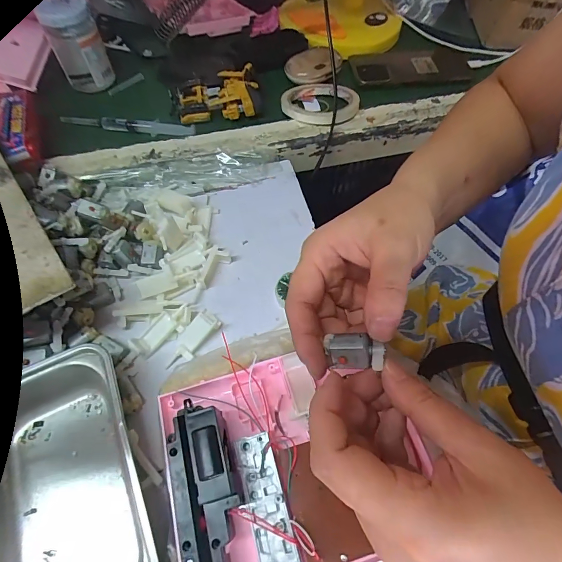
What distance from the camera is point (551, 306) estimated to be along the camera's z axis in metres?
0.185

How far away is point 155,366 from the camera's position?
30.2 cm

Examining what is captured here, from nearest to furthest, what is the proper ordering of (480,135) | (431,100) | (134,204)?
(480,135) < (134,204) < (431,100)

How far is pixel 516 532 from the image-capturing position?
0.453 ft

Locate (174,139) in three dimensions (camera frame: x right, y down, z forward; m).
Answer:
(-0.127, -0.169, 0.425)

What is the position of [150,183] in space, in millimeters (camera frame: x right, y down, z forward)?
(-148, -111, 404)

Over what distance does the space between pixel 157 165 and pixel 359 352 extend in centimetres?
32.9

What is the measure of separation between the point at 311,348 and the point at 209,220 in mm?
234

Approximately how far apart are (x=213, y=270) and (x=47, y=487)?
0.689 feet

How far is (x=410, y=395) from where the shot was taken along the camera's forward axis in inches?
6.98

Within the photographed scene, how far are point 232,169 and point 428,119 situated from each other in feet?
0.838

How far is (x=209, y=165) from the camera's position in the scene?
1.334ft

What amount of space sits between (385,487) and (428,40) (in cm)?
67.0

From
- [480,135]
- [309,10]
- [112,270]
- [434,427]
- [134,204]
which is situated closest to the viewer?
[434,427]

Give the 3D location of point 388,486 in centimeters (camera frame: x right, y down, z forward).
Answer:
(4.3, 8.1, 14.2)

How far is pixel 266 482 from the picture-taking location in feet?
0.735

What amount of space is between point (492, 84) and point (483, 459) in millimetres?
324

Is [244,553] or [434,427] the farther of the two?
[244,553]

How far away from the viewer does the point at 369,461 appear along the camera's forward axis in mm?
149

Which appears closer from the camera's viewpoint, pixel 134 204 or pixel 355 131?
pixel 134 204

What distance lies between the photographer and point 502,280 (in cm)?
22.7

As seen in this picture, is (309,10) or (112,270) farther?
(309,10)

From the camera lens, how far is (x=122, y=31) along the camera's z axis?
561mm
